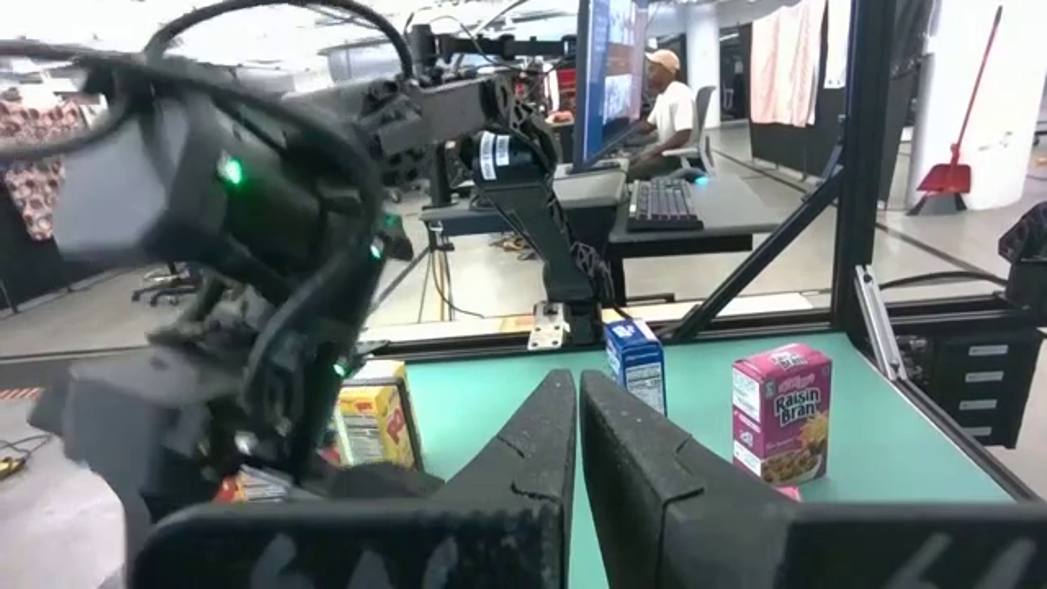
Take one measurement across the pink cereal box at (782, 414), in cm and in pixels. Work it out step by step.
Physical size ~ 8.1 cm
Endpoints: (733, 414), (828, 414)
Size in pixels = 828 - 733 = 95 px
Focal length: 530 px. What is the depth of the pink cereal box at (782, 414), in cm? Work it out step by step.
Depth = focal length * physical size / size in pixels = 530 * 8.1 / 95 = 45.2 cm
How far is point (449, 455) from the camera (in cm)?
59.4
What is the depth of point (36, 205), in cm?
454.3
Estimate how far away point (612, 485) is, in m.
0.08
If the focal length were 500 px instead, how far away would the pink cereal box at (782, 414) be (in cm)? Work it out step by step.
Depth = focal length * physical size / size in pixels = 500 * 8.1 / 95 = 42.6 cm
